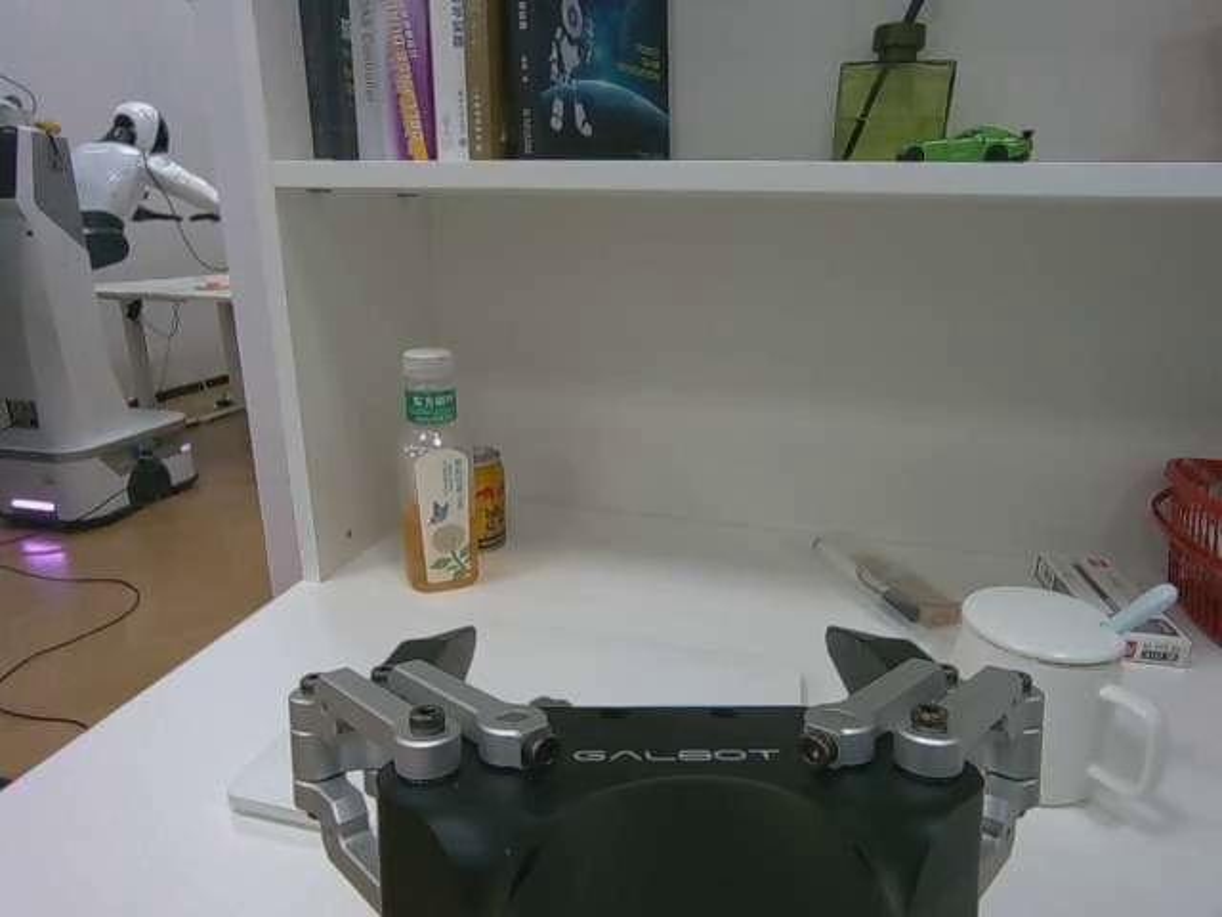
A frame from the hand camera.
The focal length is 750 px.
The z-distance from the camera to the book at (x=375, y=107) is 58.9 cm.
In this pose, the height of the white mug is 9.8 cm.
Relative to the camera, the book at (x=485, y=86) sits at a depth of 53.2 cm.
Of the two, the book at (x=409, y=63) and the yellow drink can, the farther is the yellow drink can.
